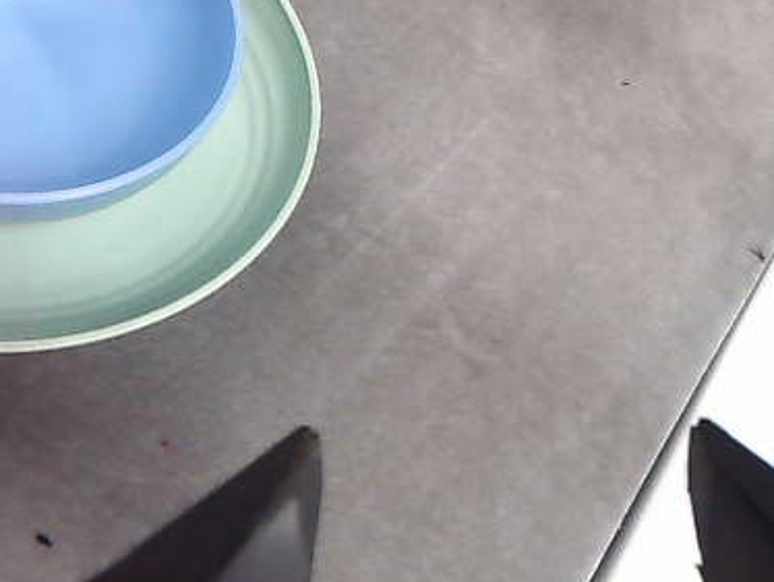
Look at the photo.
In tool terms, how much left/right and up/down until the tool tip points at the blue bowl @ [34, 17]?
Left: 0.155 m, up: 0.027 m

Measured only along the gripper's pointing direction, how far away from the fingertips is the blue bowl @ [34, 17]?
0.206 m

